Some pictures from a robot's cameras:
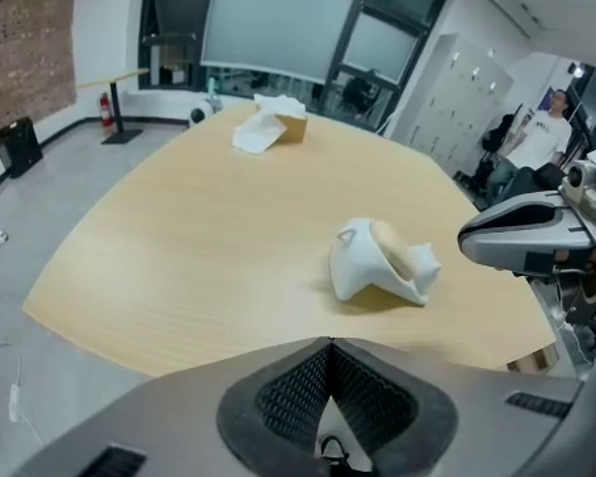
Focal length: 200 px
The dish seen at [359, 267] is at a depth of 19.8 cm.
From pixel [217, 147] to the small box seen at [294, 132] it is 20.7 cm.
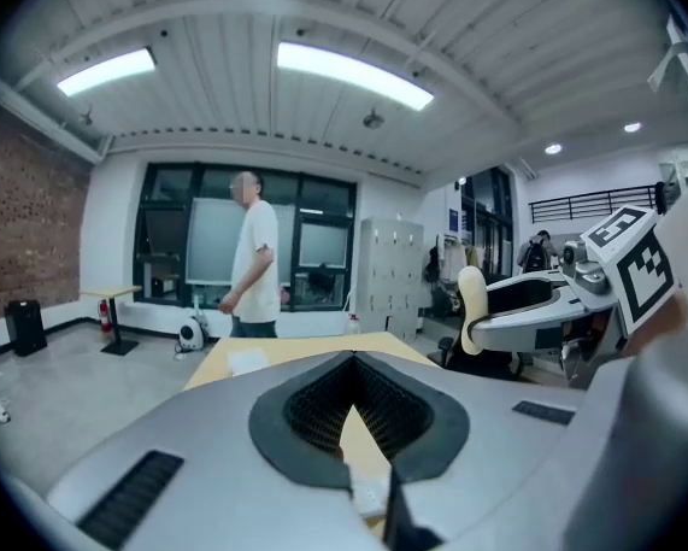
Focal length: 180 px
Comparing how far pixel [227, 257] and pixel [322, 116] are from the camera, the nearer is pixel [322, 116].
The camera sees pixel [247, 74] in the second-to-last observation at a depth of 221.6 cm.
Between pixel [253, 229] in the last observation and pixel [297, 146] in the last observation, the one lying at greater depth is pixel [297, 146] in the last observation.
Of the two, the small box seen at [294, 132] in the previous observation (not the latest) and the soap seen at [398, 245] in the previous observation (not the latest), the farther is the small box.
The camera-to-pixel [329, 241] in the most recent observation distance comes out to 299.1 cm.
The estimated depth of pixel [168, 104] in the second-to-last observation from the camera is 230.1 cm.
